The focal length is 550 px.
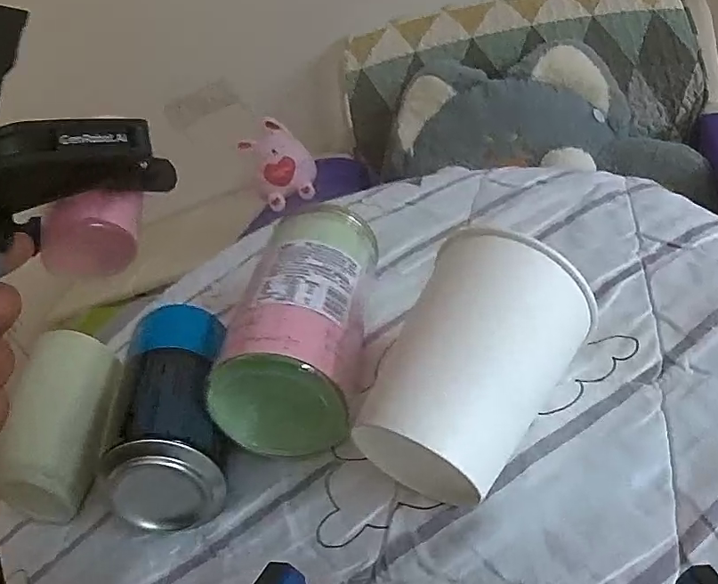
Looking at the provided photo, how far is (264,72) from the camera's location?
131.7 centimetres

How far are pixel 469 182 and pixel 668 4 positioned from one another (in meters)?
0.732

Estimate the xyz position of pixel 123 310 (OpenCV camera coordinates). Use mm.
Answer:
(-592, 15, 1290)

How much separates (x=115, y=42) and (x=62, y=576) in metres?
1.542

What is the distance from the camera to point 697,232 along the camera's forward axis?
0.272m

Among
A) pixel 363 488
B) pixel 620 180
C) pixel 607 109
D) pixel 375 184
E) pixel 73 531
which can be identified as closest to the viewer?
pixel 363 488

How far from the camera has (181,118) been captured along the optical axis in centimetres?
147.8

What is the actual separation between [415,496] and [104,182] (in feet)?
0.669

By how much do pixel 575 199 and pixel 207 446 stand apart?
270 millimetres

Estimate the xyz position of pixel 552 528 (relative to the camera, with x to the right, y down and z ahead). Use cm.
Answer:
(6.5, 8.0, 16.6)

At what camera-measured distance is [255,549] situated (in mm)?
216

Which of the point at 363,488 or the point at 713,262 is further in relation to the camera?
the point at 713,262

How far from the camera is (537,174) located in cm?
39.8

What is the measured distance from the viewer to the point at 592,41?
2.769 ft

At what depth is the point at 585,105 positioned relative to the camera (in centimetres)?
80.1

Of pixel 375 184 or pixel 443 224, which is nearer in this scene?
pixel 443 224

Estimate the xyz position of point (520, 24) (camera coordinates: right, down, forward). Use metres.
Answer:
(0.260, -0.515, 0.913)

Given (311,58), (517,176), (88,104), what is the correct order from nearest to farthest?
(517,176) < (311,58) < (88,104)

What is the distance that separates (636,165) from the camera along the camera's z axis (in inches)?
28.52

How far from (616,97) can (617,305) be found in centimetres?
71.3

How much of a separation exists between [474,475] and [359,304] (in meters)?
0.130

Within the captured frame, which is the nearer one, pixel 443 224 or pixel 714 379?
pixel 714 379

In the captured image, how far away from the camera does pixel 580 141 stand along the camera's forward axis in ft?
2.606
